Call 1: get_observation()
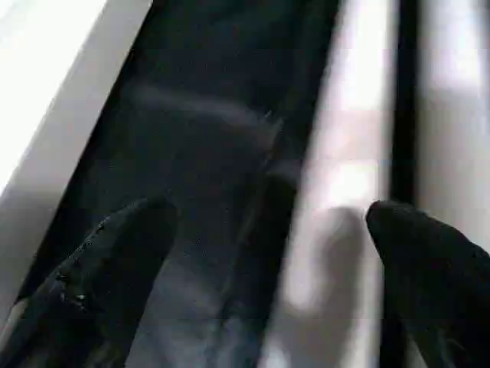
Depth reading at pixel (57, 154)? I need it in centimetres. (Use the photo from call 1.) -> 14.1 cm.
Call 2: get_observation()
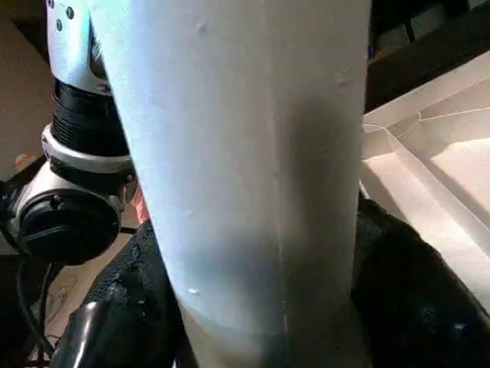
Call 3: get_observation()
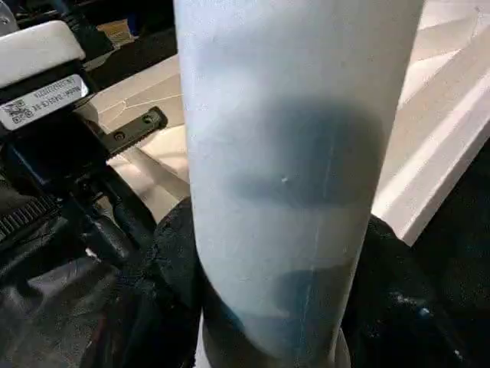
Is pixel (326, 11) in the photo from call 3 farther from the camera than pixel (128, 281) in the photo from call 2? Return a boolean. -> False
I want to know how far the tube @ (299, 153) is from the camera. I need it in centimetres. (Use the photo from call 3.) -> 5.4 cm.
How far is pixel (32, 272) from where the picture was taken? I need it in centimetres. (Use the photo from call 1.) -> 13.0 cm.
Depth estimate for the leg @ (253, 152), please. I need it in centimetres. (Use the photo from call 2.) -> 5.2 cm.
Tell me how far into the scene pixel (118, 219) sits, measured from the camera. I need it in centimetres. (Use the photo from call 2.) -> 24.2 cm.
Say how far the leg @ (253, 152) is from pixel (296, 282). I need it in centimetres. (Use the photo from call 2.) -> 2.9 cm.
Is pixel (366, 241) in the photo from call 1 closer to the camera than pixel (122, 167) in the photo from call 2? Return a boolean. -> True
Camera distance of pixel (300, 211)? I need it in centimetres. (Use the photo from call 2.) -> 5.7 cm.
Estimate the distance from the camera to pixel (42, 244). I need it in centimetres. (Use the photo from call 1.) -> 13.5 cm.
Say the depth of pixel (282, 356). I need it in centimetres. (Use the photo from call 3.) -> 7.6 cm.
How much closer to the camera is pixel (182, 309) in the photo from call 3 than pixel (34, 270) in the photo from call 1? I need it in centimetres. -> 6.4 cm.
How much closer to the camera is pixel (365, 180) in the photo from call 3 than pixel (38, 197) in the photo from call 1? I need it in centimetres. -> 7.1 cm.
